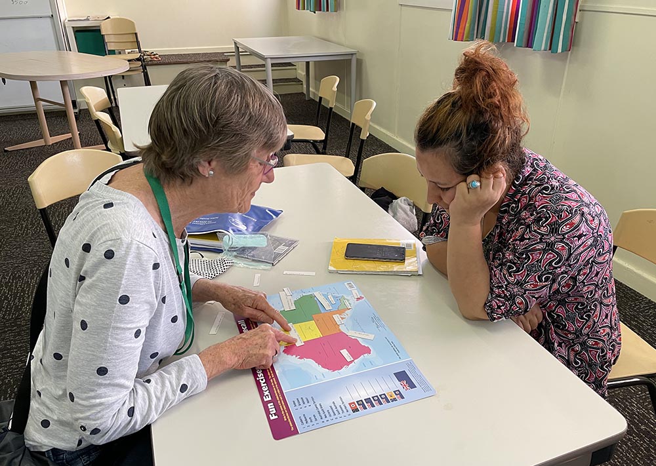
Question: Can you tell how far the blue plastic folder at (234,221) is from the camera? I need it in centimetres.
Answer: 194.0 cm

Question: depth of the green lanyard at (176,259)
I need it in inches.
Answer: 55.4 in

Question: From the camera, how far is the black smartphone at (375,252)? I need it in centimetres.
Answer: 179.8 cm

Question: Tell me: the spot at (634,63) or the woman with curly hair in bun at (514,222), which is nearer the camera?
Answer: the woman with curly hair in bun at (514,222)

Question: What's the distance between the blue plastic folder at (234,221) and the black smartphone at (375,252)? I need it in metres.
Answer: 0.406 m

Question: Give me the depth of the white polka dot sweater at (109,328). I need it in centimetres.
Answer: 126.0 cm

